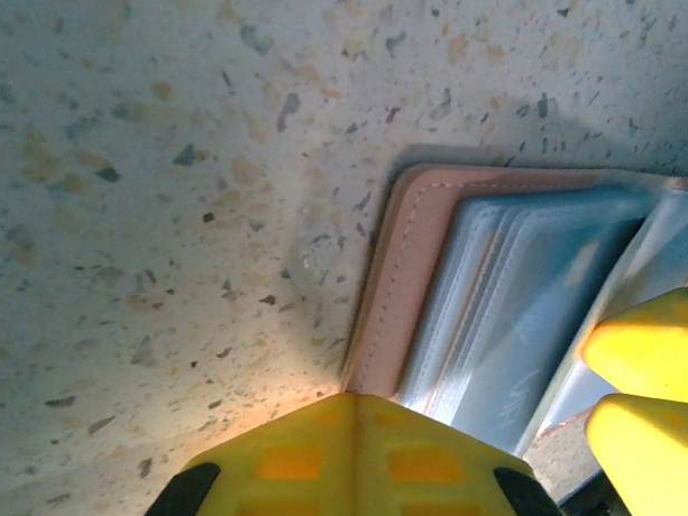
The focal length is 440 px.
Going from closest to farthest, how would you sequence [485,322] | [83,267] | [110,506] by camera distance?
[83,267] → [110,506] → [485,322]

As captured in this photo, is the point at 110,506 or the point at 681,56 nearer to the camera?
the point at 110,506

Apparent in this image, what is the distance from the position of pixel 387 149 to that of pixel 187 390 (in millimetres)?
50

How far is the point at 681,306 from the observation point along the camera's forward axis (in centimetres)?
12.9

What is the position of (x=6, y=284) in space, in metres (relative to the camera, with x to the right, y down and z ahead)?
(-0.037, 0.003, 0.048)

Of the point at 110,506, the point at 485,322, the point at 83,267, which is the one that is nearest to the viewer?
the point at 83,267

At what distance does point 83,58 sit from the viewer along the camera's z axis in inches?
1.66

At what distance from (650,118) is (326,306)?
0.098 metres

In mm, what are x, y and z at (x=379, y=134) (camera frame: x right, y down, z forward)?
(5, -19, 66)

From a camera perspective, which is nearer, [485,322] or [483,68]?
[483,68]

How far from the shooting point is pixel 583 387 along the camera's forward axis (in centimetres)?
17.1

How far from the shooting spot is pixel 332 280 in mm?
76

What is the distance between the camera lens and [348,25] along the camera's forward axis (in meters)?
0.055

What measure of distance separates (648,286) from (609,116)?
85 millimetres

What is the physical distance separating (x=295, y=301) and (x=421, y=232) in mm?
25

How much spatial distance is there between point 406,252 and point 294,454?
0.127ft

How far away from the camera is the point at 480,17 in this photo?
0.215 ft

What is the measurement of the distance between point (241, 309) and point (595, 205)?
0.267ft

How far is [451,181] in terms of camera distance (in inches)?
2.96

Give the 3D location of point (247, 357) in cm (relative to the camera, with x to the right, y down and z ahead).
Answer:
(-1.6, 1.7, 7.3)

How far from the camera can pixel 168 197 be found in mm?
53

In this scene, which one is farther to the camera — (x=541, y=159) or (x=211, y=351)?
(x=541, y=159)

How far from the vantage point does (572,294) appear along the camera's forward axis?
0.376 ft
